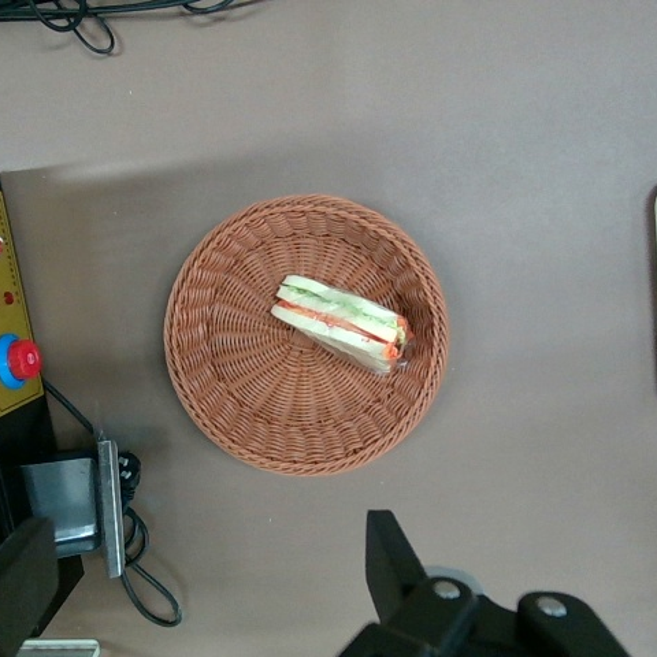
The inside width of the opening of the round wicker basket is 27cm.
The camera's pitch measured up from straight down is 8 degrees.
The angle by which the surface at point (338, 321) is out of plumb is 45 degrees.
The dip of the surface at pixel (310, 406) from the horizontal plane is 1 degree.
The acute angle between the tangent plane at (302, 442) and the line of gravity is 42 degrees.
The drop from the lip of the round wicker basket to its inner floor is 4cm.
